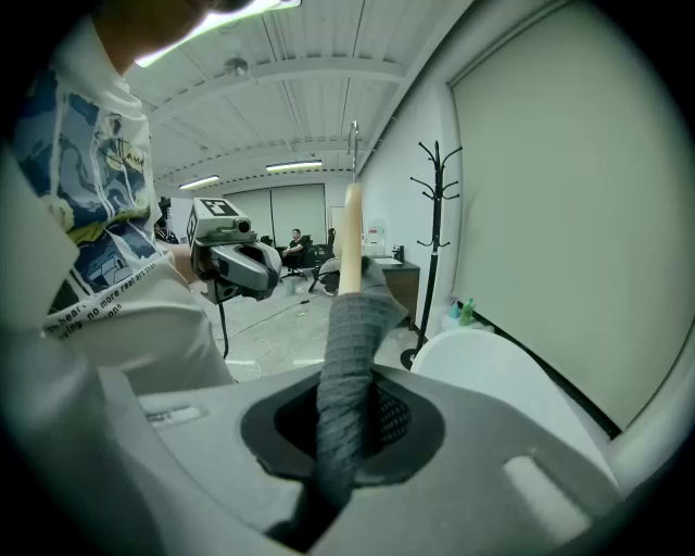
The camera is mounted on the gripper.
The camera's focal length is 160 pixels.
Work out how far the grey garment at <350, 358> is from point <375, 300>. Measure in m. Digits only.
0.03
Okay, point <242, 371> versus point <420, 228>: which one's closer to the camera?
point <242, 371>
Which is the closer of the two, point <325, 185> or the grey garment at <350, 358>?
grey garment at <350, 358>
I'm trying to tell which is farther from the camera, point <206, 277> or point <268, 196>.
point <268, 196>
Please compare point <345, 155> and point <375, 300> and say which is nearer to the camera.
point <375, 300>
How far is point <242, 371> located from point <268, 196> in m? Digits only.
4.74
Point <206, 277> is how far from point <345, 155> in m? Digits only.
4.39
